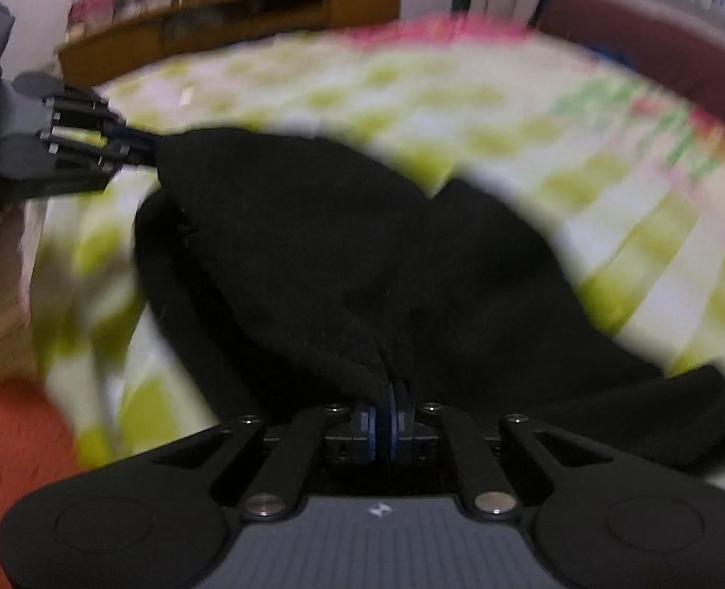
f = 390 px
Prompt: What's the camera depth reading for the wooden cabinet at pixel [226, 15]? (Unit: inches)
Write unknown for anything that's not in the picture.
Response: 43.3 in.

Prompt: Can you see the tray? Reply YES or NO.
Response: NO.

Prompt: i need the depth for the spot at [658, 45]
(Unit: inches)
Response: 48.8 in.

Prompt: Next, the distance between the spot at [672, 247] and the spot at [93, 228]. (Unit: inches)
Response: 24.1 in.

